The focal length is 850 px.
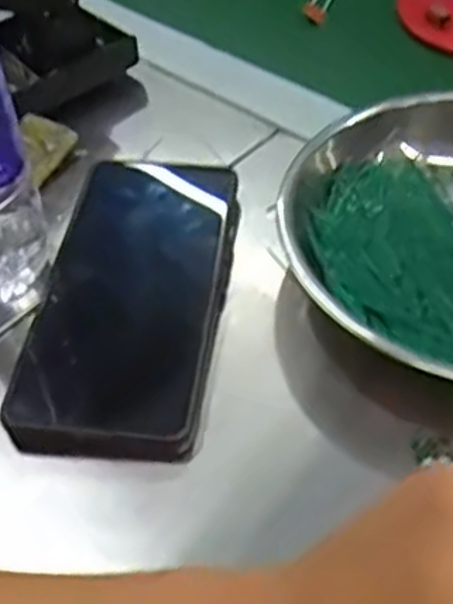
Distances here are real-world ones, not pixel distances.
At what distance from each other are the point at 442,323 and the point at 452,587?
17.6 cm

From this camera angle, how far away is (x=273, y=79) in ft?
1.92

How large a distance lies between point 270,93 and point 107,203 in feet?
0.70

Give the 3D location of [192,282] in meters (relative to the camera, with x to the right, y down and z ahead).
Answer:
(-0.015, -0.009, 0.384)

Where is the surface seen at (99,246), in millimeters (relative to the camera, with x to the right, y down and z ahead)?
(-59, -26, 399)

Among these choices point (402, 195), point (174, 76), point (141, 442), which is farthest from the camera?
point (174, 76)

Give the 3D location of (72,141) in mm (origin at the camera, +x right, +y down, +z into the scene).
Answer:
(-86, -90, 474)

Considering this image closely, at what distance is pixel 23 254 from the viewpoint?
413 mm

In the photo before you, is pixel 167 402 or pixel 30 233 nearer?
pixel 167 402

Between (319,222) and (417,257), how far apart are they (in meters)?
0.05

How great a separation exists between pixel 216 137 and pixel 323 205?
0.627 feet

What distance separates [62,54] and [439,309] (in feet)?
0.89

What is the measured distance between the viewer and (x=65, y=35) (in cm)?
49.5

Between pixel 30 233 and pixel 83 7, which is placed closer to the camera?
pixel 30 233

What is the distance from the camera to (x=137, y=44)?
0.52 metres

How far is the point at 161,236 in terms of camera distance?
0.41 meters

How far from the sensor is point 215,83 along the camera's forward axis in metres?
0.57

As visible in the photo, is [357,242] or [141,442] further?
[357,242]

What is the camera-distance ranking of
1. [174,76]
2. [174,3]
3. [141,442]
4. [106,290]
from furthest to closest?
[174,3] → [174,76] → [106,290] → [141,442]

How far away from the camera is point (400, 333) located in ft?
1.20

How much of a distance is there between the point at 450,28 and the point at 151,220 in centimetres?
27.5

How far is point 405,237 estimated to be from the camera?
0.40 metres

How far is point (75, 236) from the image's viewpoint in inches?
16.06
